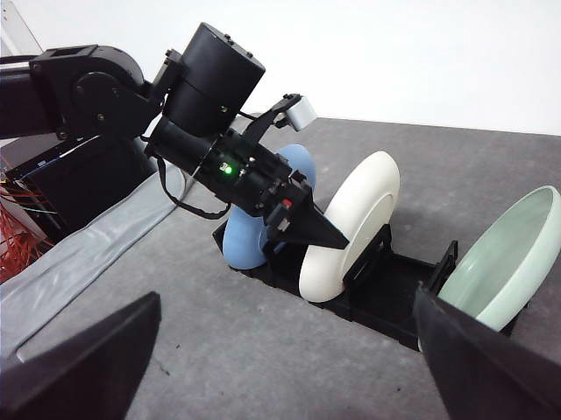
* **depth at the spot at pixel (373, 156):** 16.7 in.
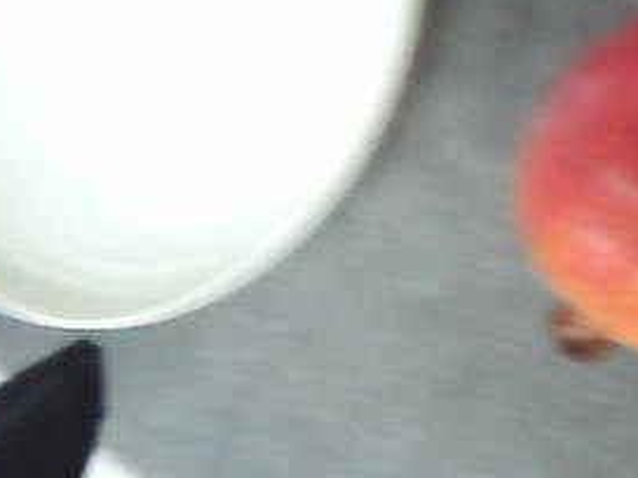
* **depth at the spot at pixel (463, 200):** 11.7 in.
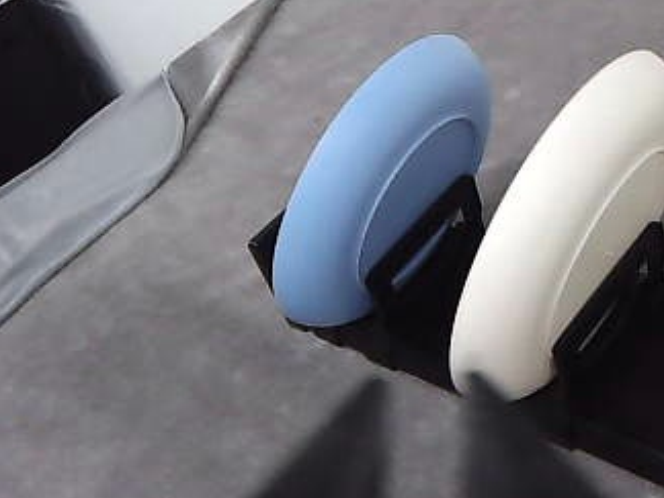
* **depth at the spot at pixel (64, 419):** 26.0 in.
